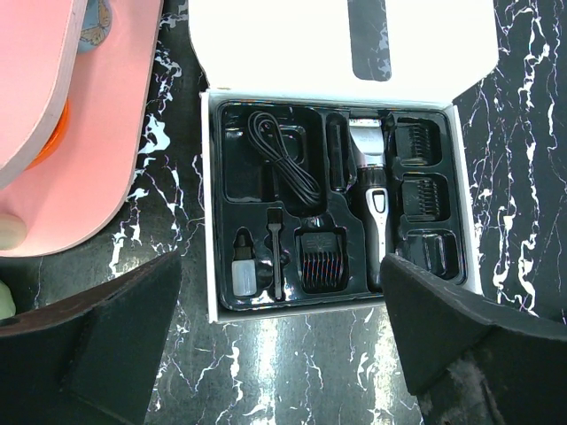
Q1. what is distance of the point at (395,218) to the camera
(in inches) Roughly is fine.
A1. 14 inches

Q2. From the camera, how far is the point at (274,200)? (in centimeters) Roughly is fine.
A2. 33 centimeters

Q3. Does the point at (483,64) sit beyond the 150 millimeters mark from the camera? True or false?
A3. true

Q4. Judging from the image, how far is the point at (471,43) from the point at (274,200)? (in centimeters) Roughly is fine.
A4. 24 centimeters

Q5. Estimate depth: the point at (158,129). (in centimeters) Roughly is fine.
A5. 36 centimeters

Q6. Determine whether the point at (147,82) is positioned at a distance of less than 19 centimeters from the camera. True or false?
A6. false

